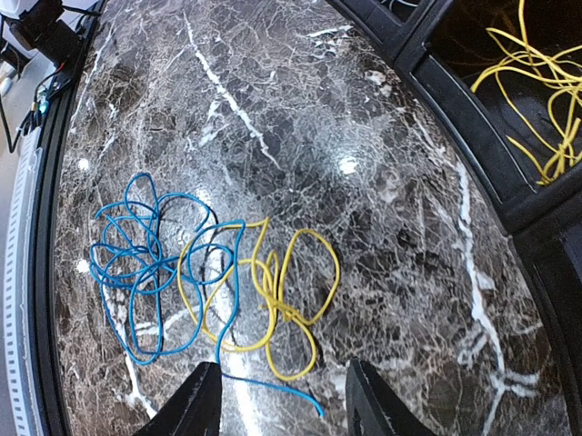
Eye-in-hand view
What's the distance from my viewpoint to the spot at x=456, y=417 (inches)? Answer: roughly 4.9 inches
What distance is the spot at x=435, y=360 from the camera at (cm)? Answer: roughly 14.0 centimeters
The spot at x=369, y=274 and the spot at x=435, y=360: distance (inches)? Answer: roughly 2.4 inches
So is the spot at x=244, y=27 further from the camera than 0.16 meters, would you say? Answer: yes
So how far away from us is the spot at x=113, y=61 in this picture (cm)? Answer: roughly 33.4 centimeters
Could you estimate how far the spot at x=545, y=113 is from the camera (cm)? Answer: roughly 15.3 centimeters
